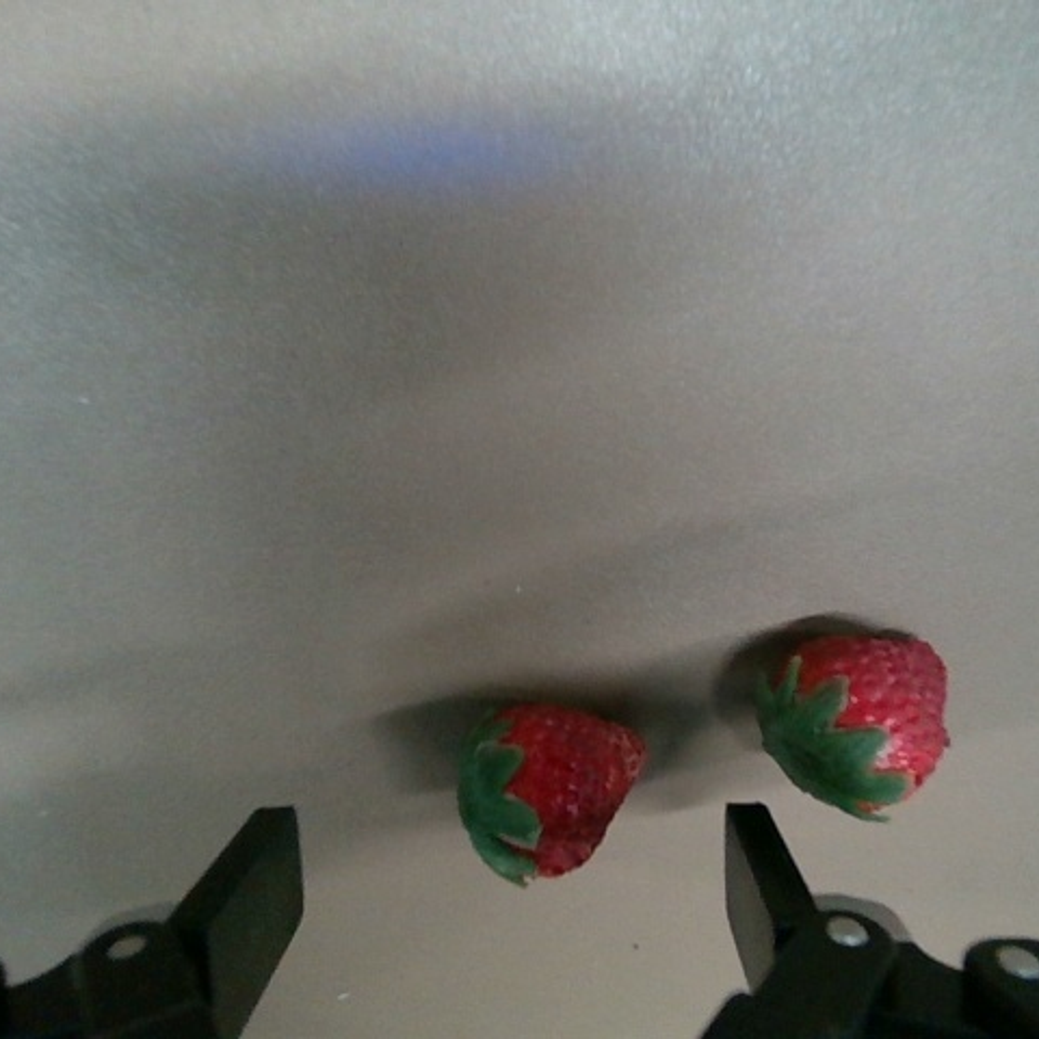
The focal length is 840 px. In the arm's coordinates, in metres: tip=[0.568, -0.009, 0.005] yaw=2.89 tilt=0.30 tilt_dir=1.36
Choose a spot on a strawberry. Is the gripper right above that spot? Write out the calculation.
Strawberry: at (546, 780)
Where the gripper would land: (513, 827)
Offset right in the picture ≈ 0.007 m
Offset up in the picture ≈ 0.022 m
Picture right, in the arm's axes = (cos(yaw), sin(yaw)) = (cos(2.89), sin(2.89)) = (-0.969, 0.249)
Picture up, in the arm's axes = (-sin(yaw), cos(yaw)) = (-0.249, -0.969)
Move = offset right * picture right + offset up * picture up = 0.007 * (-0.969, 0.249) + 0.022 * (-0.249, -0.969) = (-0.012, -0.020) m
New position = tip + move = (0.568, -0.009) + (-0.012, -0.020) = (0.556, -0.029) m
Length of the move = sqrt((-0.012)^2 + (-0.020)^2) = 0.023 m
Lined up (within 0.02 m)? 0.023 >= 0.02, so no
